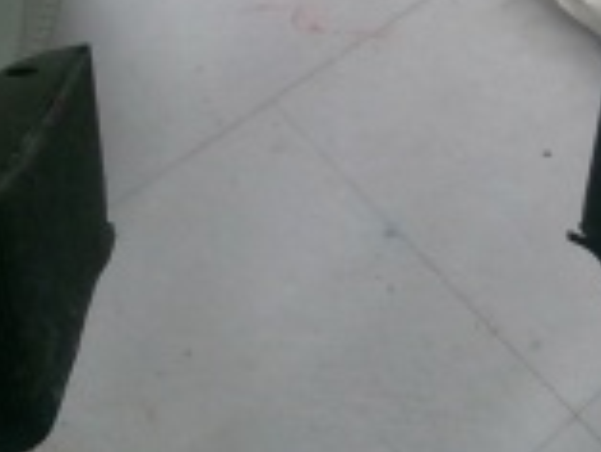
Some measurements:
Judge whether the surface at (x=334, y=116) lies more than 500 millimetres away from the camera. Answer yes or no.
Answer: no
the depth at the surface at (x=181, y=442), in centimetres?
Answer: It's about 15.5 centimetres away.
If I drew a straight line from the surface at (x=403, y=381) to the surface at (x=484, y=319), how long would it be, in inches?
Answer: Around 0.8 inches, point to point.
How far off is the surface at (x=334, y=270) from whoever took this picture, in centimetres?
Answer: I'd say 17.0 centimetres.
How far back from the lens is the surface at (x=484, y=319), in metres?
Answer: Roughly 0.163 metres from the viewpoint.
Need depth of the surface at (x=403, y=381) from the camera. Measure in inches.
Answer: I'd say 6.2 inches.
